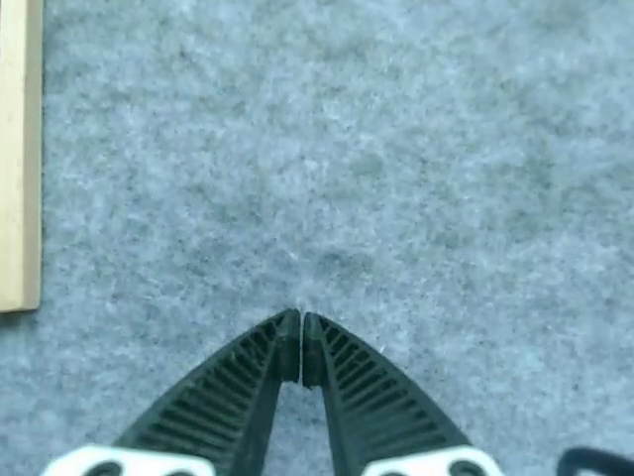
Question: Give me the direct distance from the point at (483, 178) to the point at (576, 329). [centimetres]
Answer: around 5.1cm

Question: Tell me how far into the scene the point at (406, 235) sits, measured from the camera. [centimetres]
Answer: around 13.6cm

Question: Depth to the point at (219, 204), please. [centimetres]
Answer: around 14.1cm

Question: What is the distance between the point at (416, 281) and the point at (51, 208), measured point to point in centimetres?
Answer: around 11.7cm

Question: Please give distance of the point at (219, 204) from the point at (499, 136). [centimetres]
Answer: around 9.0cm

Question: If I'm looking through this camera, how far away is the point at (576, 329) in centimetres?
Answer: around 13.1cm

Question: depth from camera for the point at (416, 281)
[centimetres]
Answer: around 13.4cm

